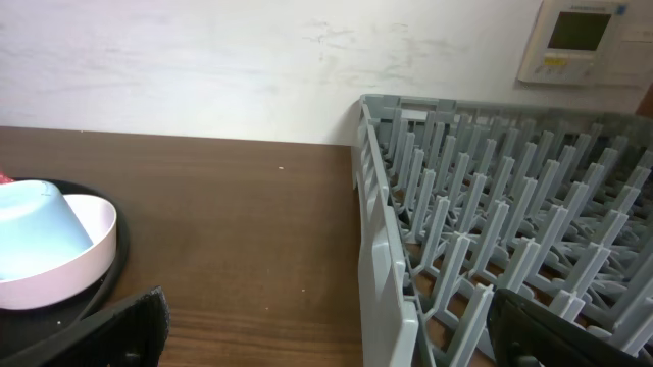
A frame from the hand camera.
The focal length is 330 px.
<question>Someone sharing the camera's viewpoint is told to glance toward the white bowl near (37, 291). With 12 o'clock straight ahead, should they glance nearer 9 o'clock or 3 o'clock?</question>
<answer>9 o'clock</answer>
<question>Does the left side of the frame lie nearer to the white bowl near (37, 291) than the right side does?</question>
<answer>yes</answer>
